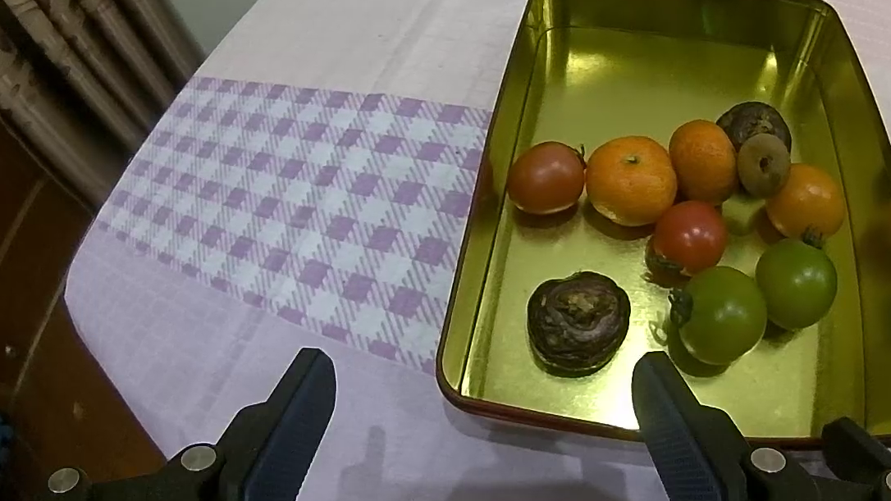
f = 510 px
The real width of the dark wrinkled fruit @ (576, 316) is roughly 0.037 m.
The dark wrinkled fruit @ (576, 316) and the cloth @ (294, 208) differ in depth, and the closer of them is the dark wrinkled fruit.
